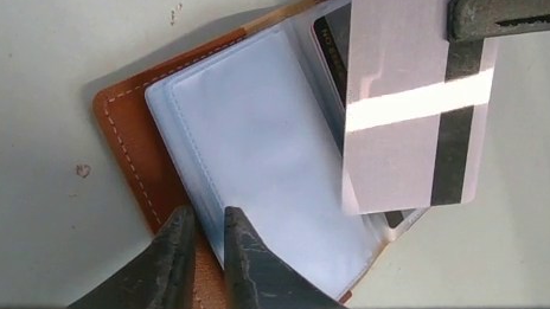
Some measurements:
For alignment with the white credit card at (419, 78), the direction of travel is right.
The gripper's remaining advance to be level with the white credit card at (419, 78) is 0.051 m.
